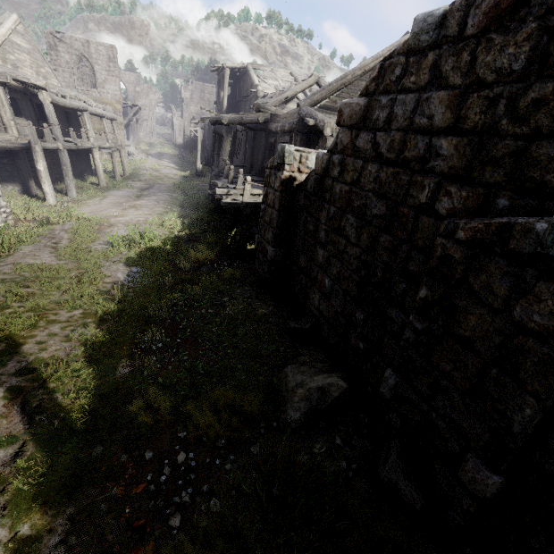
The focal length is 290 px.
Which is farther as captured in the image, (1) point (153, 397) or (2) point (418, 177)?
(1) point (153, 397)

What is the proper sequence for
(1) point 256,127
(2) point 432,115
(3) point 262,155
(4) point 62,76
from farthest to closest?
(4) point 62,76
(1) point 256,127
(3) point 262,155
(2) point 432,115

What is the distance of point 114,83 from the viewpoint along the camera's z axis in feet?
100.0

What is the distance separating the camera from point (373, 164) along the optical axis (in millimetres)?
4072

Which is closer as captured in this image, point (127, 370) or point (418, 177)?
point (418, 177)

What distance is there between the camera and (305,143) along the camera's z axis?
35.9ft

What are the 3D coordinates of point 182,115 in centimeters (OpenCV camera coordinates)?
(-1802, -3078, 5431)

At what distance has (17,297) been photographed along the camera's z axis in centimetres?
584

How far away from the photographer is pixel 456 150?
2923 millimetres

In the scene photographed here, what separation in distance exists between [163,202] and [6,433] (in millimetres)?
14642

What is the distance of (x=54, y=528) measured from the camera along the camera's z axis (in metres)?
2.66

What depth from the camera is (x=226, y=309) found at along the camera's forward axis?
6.55 metres

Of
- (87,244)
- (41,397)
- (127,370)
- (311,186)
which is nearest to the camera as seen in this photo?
(41,397)

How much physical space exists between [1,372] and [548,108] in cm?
688

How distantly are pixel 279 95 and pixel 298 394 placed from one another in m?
21.9

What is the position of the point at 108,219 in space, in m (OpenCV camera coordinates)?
(-7.03, -2.40, 11.90)

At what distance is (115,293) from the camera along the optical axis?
642cm

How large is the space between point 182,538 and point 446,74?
17.3 ft

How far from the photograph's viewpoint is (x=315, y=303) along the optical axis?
583cm

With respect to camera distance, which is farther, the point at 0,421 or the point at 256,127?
the point at 256,127

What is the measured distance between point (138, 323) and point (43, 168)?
12.5m

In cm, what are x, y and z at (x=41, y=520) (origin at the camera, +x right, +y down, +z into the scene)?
(-219, 227, 268)

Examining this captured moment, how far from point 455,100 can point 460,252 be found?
1593 mm
